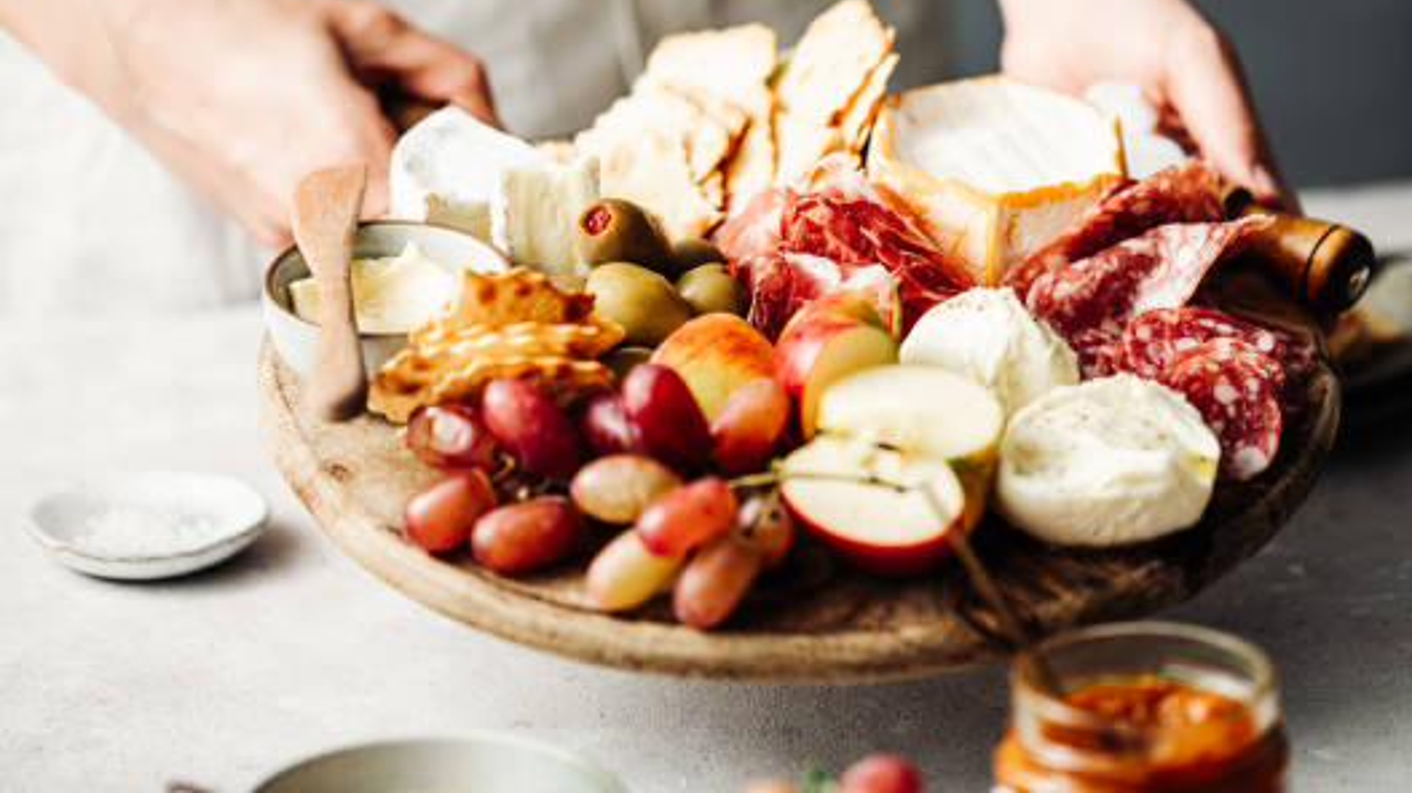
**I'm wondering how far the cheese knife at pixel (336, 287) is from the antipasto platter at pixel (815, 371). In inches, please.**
approx. 6.4in

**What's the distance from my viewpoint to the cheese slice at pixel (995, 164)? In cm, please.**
approx. 96.5cm

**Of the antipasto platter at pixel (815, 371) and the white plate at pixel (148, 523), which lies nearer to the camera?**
the antipasto platter

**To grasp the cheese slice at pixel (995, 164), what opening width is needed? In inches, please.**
approx. 3.7in

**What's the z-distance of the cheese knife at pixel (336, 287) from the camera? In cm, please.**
approx. 85.8cm

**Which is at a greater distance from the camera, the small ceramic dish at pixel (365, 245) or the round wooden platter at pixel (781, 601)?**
the small ceramic dish

